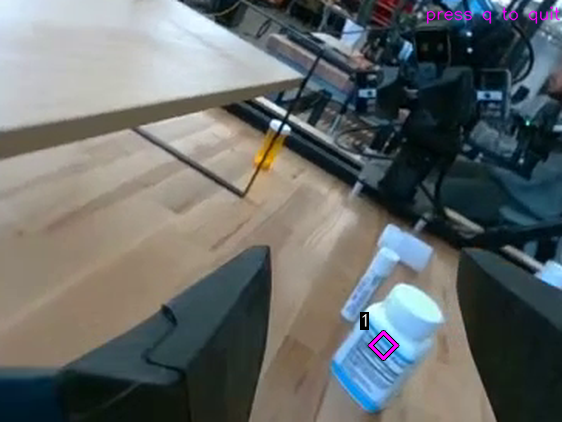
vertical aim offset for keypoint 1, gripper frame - down: 16.5 centimetres
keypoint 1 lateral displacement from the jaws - right: 2.6 centimetres
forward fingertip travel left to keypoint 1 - 18.9 centimetres
